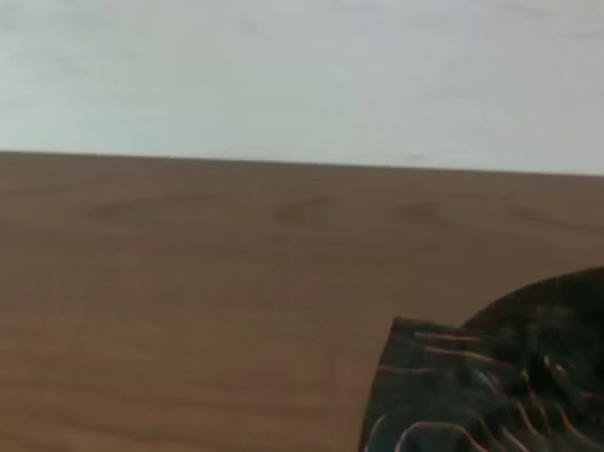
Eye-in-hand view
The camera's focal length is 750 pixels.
Camera-to-spot at pixel (141, 28) range in centimeters? Digits only.
54.4
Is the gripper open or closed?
Can't tell; no jaws clearly visible
Out of the spot at pixel (522, 63) and the black patterned garment at pixel (561, 402), which is closer in?
black patterned garment at pixel (561, 402)
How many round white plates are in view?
None
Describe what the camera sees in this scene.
A brown surface with a wood-like grain fills most of the view, with a pale whitish area along the top. In the lower right corner is a dark item with thin, wavy light and orange lines, which looks like patterned cloth. The picture is somewhat blurry.
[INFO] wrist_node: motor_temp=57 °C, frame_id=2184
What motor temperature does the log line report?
The log line reports a motor temperature of 57 °C.
Judging from the image, how far is the black patterned garment at pixel (561, 402) from the spot at pixel (393, 173) in centimeters? Digits only.
27.4
